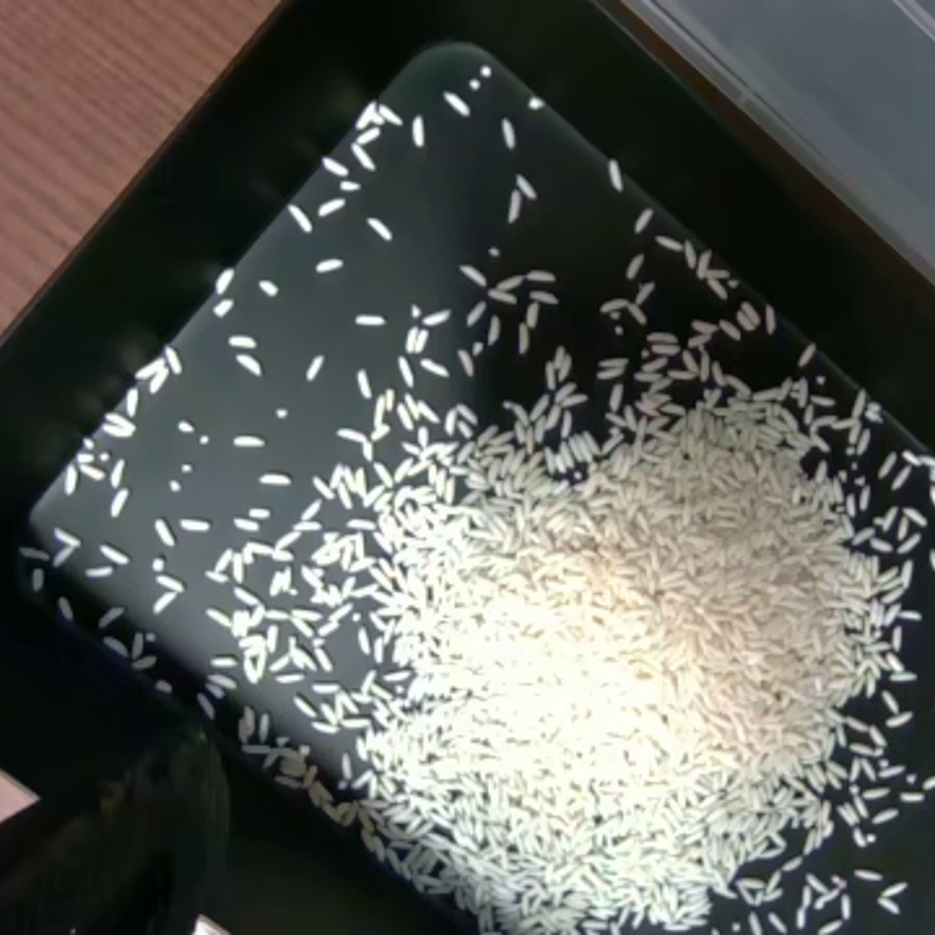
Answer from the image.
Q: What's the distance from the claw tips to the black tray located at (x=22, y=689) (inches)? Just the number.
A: 6.2
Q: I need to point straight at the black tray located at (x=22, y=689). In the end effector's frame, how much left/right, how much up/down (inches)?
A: left: 5.0; down: 2.2
